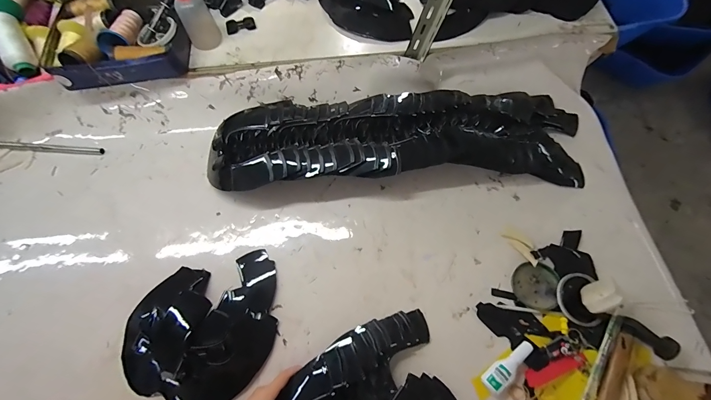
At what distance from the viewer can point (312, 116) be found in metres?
0.64

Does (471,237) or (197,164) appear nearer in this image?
(471,237)

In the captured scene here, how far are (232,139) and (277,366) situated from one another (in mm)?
420

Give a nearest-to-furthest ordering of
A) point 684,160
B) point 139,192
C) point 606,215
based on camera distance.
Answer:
1. point 606,215
2. point 139,192
3. point 684,160

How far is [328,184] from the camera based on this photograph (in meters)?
0.65

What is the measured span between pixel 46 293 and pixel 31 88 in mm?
424

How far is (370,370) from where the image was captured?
476 mm

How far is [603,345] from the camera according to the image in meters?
0.48

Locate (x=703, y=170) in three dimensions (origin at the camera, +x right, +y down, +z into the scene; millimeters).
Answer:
(1432, -121, 1297)

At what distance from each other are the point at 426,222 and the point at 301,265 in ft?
0.82

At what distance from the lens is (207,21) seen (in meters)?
0.67

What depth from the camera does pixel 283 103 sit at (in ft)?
2.11

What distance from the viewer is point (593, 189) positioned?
616 mm

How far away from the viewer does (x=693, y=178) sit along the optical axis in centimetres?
129.3

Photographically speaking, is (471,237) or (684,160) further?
(684,160)

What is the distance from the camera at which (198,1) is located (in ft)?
2.06

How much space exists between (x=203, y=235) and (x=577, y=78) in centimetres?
86.6

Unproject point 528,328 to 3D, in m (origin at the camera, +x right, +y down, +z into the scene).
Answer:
(0.282, 0.209, 0.514)

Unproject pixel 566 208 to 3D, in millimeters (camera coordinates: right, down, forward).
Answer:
(405, 16, 606)

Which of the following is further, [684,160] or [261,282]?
[684,160]

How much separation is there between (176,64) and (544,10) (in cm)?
78.8

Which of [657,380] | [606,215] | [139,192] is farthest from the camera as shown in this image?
[139,192]

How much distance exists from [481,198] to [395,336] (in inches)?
12.15
